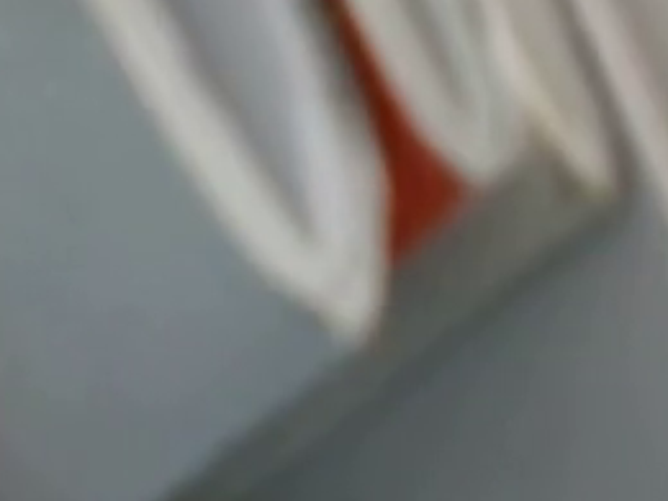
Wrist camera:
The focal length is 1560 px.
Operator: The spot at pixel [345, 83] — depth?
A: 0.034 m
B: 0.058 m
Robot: B
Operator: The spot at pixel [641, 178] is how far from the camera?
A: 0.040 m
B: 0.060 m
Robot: B
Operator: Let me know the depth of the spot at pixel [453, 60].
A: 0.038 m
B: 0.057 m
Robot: B
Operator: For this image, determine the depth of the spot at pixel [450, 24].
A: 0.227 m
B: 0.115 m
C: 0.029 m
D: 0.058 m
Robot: D
